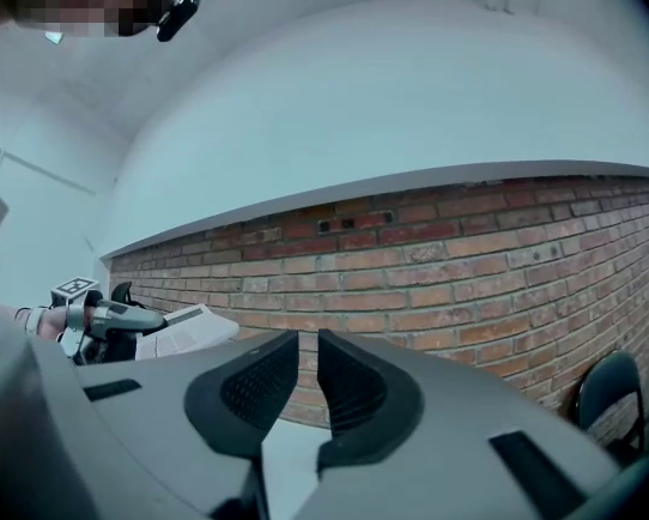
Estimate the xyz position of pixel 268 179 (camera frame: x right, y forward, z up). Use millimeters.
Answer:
(-165, 492, 242)

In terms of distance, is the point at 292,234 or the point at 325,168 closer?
the point at 325,168

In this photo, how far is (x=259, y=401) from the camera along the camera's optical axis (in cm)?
7.3

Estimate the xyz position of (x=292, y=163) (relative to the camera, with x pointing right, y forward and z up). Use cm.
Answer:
(-8.9, 47.2, 27.8)

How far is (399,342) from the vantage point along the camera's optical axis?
0.464 metres

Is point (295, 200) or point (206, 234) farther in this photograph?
point (206, 234)

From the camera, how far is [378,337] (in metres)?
0.481

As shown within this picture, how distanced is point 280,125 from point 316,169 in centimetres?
26.1

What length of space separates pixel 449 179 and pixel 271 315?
26.68 inches

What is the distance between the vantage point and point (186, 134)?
0.735 metres

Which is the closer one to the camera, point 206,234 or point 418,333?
point 418,333

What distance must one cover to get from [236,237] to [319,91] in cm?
64.9

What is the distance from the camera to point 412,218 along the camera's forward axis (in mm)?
501

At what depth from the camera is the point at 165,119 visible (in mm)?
929

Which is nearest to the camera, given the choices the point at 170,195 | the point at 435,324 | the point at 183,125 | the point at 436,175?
the point at 436,175

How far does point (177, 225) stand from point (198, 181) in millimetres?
209

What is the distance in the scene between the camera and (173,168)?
2.340 ft

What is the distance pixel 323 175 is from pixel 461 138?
0.375 m

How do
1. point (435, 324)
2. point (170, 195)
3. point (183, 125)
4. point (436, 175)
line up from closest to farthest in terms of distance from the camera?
point (436, 175), point (435, 324), point (170, 195), point (183, 125)

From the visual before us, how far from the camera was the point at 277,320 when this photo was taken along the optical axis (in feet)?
1.895

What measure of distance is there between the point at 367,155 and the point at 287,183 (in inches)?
8.91

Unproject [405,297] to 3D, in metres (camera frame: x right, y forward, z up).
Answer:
(0.221, 0.479, -0.105)

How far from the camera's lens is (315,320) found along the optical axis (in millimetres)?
541
